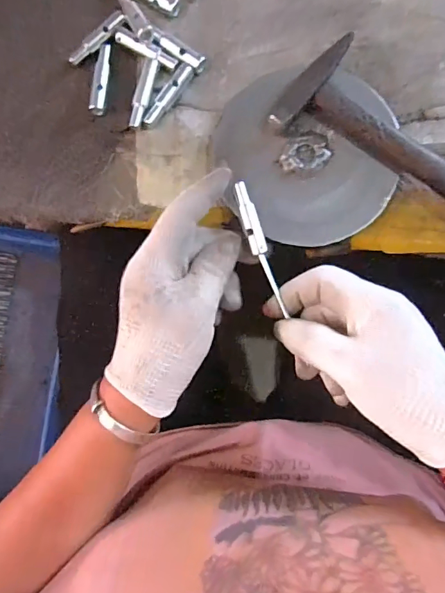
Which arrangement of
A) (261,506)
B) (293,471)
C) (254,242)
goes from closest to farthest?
(261,506) → (254,242) → (293,471)

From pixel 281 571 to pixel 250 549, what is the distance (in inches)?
0.78

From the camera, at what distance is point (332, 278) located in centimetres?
28.3

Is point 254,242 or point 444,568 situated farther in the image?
point 254,242

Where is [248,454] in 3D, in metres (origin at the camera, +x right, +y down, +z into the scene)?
(0.020, 0.127, 0.355)

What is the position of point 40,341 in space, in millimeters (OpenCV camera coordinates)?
(-270, 67, 639)

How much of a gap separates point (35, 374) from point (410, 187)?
22.11 inches

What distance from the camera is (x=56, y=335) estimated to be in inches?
25.55

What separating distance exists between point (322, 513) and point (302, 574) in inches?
1.53

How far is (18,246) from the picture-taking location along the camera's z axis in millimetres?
588

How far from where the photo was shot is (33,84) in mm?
468

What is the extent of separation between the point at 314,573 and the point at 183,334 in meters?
0.146

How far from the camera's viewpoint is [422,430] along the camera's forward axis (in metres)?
0.246

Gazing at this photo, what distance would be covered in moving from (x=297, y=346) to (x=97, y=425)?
0.445 feet

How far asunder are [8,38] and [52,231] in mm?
244

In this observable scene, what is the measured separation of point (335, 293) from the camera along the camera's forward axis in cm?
28.2

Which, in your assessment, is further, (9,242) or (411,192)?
(9,242)

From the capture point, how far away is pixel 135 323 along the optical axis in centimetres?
27.2

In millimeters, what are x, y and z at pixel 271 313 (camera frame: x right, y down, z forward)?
(33, 12, 306)

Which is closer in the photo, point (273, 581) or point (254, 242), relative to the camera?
point (273, 581)

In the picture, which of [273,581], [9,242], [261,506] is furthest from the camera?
[9,242]

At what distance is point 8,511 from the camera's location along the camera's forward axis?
0.294m

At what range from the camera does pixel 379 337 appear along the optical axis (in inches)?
10.14
